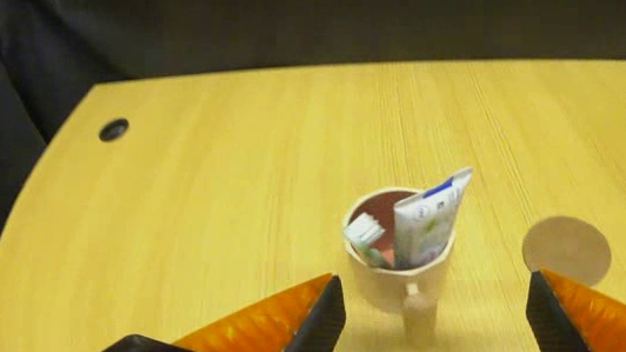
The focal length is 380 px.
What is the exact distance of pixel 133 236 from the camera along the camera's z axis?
0.375m

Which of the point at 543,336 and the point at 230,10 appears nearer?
the point at 543,336

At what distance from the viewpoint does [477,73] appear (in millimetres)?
489

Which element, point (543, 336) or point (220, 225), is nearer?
point (543, 336)

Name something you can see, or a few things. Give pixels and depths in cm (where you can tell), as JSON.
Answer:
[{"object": "cream cup", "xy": [394, 281], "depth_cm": 21.7}, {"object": "toothbrush", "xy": [366, 238]}, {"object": "toothpaste tube", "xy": [430, 221]}, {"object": "round brown coaster", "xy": [566, 250], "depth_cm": 27.4}, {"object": "wooden table", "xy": [222, 191], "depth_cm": 40.4}]

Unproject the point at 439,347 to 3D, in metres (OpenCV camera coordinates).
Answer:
(0.083, 0.152, 0.250)

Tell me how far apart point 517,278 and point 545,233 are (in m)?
0.061

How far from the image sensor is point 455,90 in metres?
0.468

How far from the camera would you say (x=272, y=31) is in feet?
1.785

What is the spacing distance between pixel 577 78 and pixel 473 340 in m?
0.467

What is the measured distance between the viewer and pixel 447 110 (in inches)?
17.31

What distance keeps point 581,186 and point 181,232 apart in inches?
16.40

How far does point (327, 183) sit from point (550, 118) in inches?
11.49

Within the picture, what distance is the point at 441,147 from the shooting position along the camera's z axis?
1.299 ft

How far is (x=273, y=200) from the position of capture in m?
0.384

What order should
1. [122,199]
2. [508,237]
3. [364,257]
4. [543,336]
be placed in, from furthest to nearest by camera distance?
[122,199], [508,237], [364,257], [543,336]

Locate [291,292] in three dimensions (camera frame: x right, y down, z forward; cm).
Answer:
(-1.1, 5.1, 14.2)

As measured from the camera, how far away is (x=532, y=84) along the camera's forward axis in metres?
0.449
